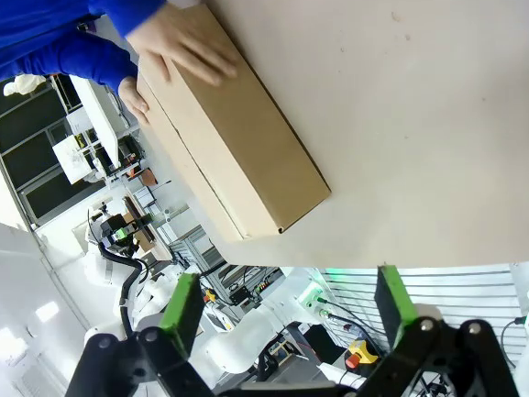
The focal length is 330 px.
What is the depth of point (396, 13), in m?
0.260
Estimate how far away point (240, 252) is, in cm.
95.0
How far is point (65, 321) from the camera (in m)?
4.289
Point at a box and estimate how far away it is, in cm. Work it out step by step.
Position in the image: (228, 139)
Edge pixels: (171, 62), (290, 226)
Apparent size = √((290 − 171)² + (226 − 62)²) = 203 px
Real size ≈ 27.0 cm
Depth = focal length × real size / apparent size = 330 × 27.0 / 203 = 43.9 cm
